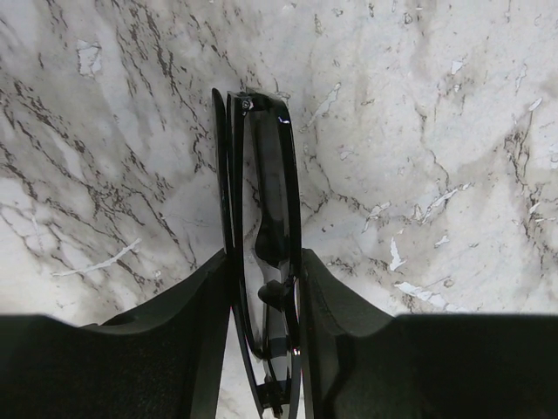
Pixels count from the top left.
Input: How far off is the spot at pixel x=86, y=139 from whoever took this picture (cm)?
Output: 12.8 centimeters
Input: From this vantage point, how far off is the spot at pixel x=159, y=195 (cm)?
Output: 14.2 centimeters
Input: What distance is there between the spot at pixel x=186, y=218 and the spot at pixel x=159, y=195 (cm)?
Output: 1.5 centimeters
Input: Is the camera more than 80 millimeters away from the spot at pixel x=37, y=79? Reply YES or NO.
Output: YES
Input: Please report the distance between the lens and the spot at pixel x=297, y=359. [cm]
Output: 13.3 centimeters
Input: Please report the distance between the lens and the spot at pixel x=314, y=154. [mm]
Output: 145 millimeters
